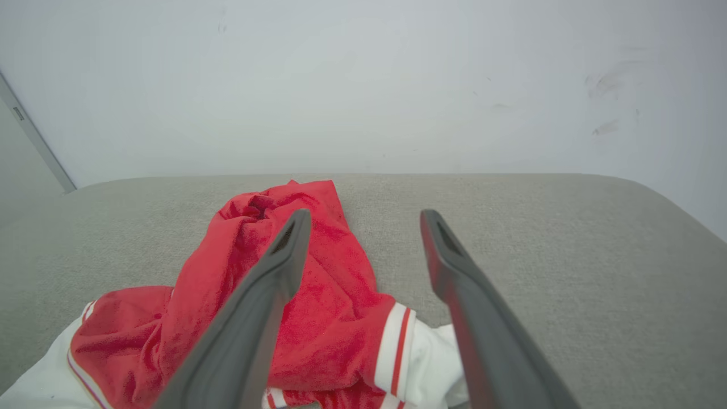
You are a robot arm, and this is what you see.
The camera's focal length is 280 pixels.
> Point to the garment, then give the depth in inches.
(x=318, y=306), 8.0 inches
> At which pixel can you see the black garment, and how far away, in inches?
I can't tell, because I don't see any black garment.
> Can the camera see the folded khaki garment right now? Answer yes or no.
no
